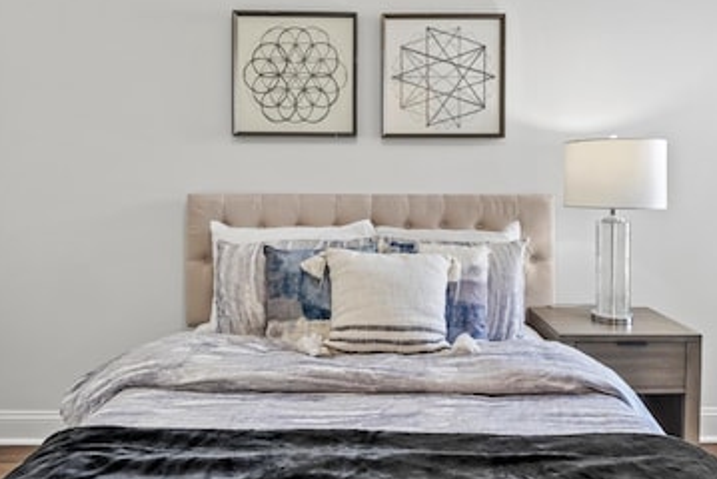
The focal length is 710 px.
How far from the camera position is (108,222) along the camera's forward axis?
330 centimetres

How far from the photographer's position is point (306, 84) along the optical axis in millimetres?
3249

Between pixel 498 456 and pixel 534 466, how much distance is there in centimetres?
8

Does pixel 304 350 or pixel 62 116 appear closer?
pixel 304 350

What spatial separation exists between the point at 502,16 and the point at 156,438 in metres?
2.43

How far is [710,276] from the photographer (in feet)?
10.8

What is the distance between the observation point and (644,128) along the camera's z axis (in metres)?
3.27

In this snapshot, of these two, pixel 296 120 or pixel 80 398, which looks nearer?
pixel 80 398

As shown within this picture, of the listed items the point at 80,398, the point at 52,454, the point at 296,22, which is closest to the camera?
the point at 52,454

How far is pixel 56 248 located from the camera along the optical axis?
3295 mm

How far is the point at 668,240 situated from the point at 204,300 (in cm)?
217

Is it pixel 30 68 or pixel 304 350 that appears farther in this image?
pixel 30 68

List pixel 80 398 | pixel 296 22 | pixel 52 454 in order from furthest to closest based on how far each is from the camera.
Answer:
1. pixel 296 22
2. pixel 80 398
3. pixel 52 454

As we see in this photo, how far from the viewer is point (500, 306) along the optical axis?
8.83ft

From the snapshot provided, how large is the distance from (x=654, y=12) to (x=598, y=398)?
6.83ft

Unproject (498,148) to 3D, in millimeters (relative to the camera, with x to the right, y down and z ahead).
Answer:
(653, -424, 3282)

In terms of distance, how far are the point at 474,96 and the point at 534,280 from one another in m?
0.89

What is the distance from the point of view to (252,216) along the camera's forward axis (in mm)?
3237

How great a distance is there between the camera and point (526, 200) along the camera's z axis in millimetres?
3215

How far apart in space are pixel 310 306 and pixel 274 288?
158 mm

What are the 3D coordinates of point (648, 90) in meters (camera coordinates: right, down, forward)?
(1.36, -0.70, 3.27)

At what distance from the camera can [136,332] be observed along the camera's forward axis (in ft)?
10.9

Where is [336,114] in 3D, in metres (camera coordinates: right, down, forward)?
(-0.10, -0.58, 3.26)
